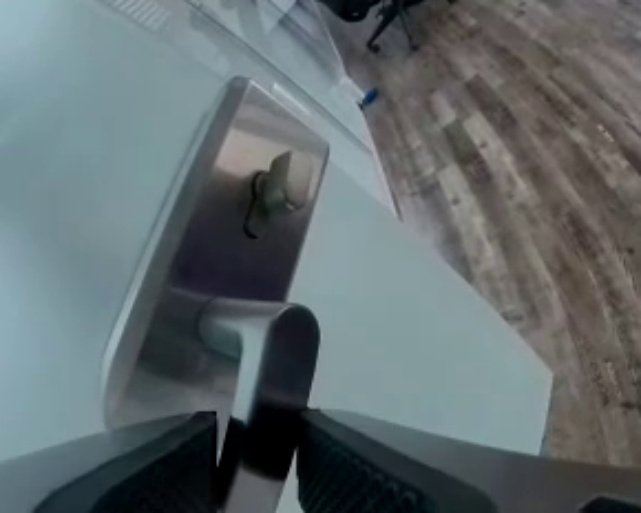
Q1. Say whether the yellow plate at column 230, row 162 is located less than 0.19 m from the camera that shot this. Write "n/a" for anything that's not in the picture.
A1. n/a

